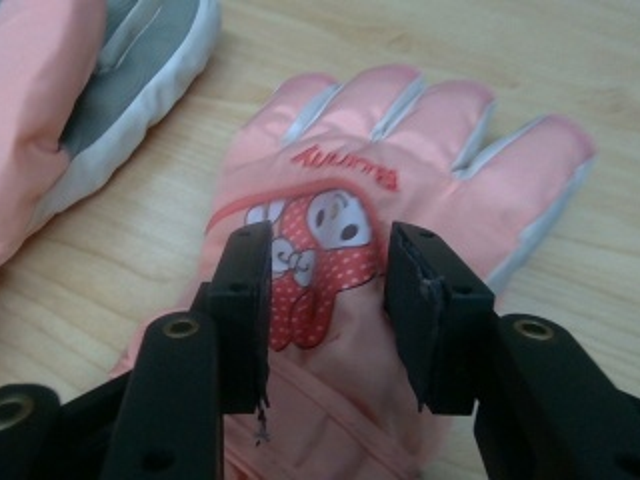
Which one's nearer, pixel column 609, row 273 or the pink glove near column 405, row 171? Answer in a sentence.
The nearer to the camera, of pixel column 609, row 273 and the pink glove near column 405, row 171, is the pink glove near column 405, row 171.
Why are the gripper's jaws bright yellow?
The gripper's jaws are not yellow; they are black.
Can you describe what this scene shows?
A padded glove with a cartoon character printed on its back lies on a pale surface with a wood grain. Part of another padded item with a grey section shows at the upper left. Two black gripper jaws reach in from the bottom of the view.
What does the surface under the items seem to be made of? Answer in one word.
Wood
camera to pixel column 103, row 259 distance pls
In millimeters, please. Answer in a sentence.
As far as I can tell, pixel column 103, row 259 is 150 mm from the camera.
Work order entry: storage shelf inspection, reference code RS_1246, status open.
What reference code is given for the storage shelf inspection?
The reference code for the storage shelf inspection is RS_1246.
